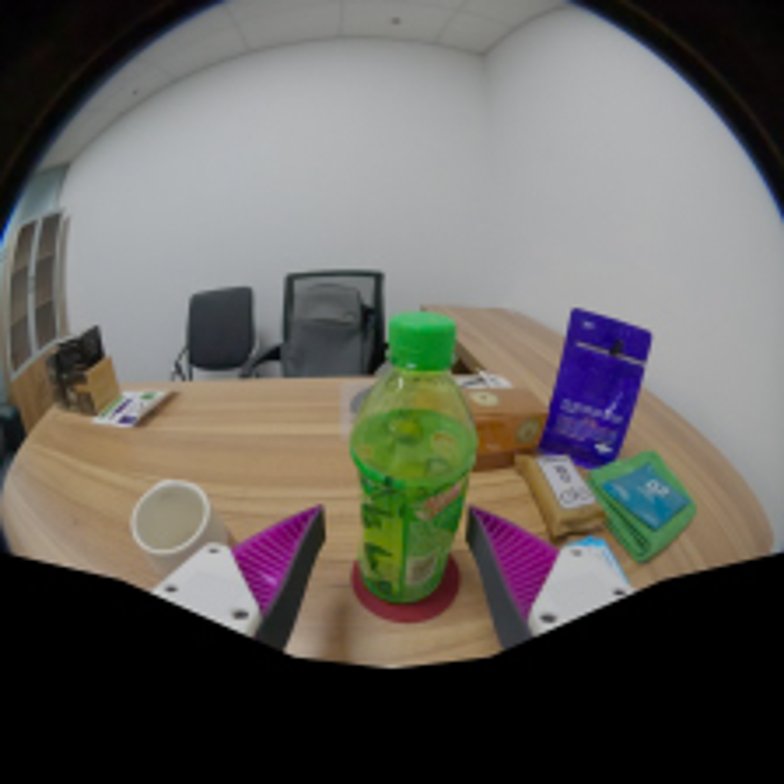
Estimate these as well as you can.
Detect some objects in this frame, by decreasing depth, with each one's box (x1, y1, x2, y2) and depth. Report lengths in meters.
1. black office chair: [172, 287, 256, 382], 1.247 m
2. black office chair: [242, 270, 385, 378], 1.048 m
3. purple pouch: [539, 308, 651, 469], 0.319 m
4. brown cardboard box: [462, 388, 546, 472], 0.315 m
5. brown snack packet: [514, 455, 606, 539], 0.251 m
6. red round coaster: [354, 556, 458, 623], 0.194 m
7. white cup: [130, 480, 231, 574], 0.186 m
8. green plastic bottle: [350, 312, 476, 602], 0.122 m

